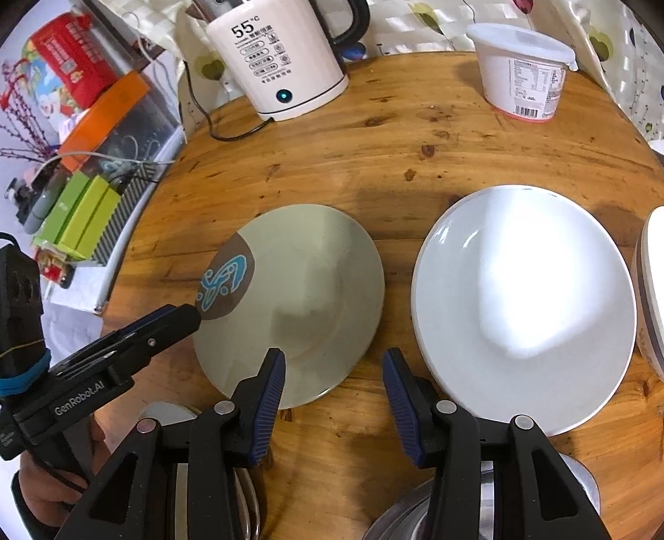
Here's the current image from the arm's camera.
Q1. what is distance of point x=260, y=452 to the camera
Reply in plain English.
A1. Looks like 66 mm.

Q2. please estimate depth for point x=208, y=443
Reply in plain English.
A2. About 57 mm.

Q3. So how far is point x=208, y=443 from point x=407, y=356? Reply in plain English.
A3. I'd say 122 mm.

Q4. Compute the depth of point x=407, y=356 in camera coordinates. Reply in plain English.
A4. It's roughly 149 mm from the lens.

Q5. Which of point x=433, y=317 and point x=206, y=338 is at the front, depth-wise? Reply in plain English.
A5. Point x=433, y=317 is closest.

